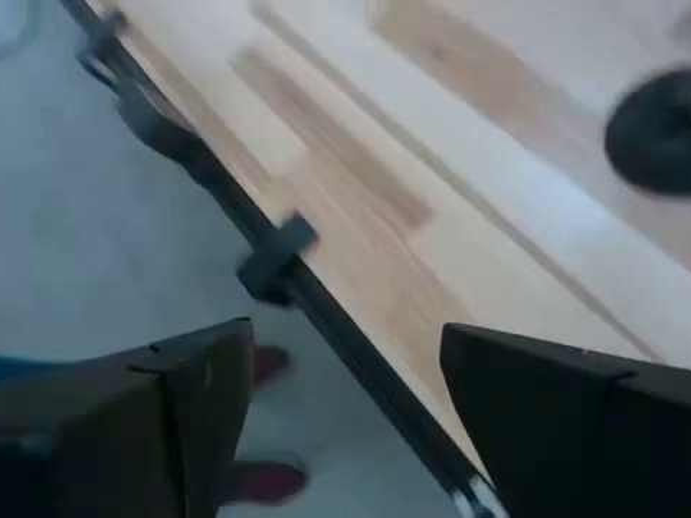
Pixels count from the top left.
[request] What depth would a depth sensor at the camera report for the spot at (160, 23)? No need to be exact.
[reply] approximately 0.41m
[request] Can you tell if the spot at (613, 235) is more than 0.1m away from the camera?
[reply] yes
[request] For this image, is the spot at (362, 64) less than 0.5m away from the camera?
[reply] yes
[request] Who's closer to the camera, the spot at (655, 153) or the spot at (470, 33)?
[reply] the spot at (655, 153)
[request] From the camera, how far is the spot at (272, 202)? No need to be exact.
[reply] approximately 0.33m
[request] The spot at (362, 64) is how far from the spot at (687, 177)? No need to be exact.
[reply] approximately 0.20m
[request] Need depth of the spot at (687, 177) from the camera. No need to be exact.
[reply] approximately 0.24m
